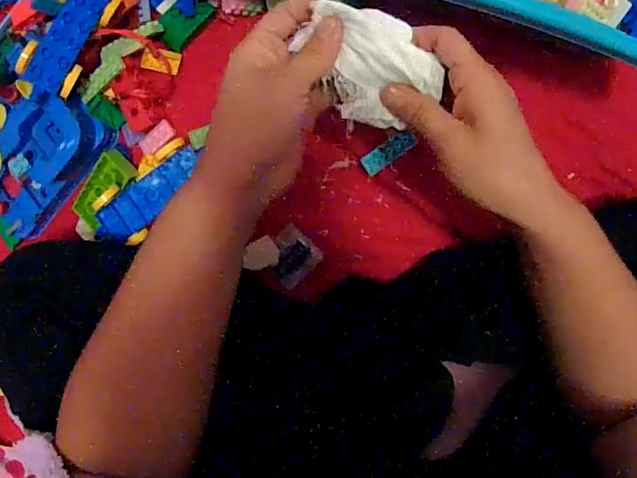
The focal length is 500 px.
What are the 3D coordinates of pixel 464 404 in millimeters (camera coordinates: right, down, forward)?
(120, 142, 394)

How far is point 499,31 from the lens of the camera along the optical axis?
41.1 centimetres

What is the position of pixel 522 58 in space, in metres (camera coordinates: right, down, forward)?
(0.183, -0.167, 0.409)

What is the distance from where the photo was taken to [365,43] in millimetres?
246

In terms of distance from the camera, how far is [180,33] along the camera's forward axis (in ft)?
1.240

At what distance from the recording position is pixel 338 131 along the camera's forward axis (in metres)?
0.406

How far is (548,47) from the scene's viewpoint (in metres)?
0.405

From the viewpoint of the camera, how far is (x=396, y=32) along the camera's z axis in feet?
0.793

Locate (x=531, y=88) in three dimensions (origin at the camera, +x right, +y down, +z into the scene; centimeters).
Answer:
(19.0, -13.8, 41.0)

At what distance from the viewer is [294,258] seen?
43.4 centimetres

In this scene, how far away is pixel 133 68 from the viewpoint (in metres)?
0.379

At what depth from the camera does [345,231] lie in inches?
16.87
